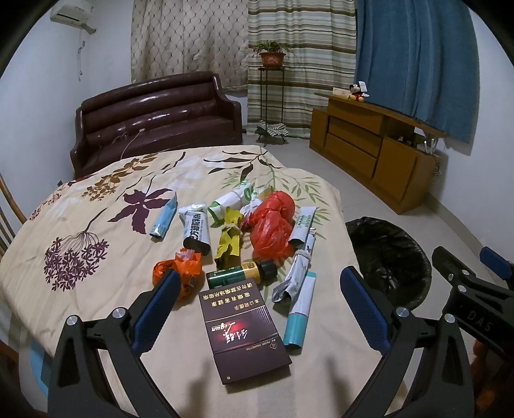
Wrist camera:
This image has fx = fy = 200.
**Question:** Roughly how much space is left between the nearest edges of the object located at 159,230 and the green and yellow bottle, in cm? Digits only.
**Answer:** 10.4

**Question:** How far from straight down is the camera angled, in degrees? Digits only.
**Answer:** 52

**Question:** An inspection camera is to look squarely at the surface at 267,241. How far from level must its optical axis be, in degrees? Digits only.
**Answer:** 60

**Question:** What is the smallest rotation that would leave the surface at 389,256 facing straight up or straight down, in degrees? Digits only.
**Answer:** 68

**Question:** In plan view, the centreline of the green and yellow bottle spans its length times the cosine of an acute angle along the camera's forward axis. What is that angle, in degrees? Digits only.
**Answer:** 77

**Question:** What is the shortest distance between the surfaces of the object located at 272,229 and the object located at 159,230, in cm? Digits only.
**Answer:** 11.6

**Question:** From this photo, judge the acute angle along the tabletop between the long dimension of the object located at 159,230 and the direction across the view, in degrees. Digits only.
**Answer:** 87

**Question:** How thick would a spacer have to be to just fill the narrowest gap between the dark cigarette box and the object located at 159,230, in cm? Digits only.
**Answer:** 11.6

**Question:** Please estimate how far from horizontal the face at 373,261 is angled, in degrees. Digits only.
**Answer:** 58

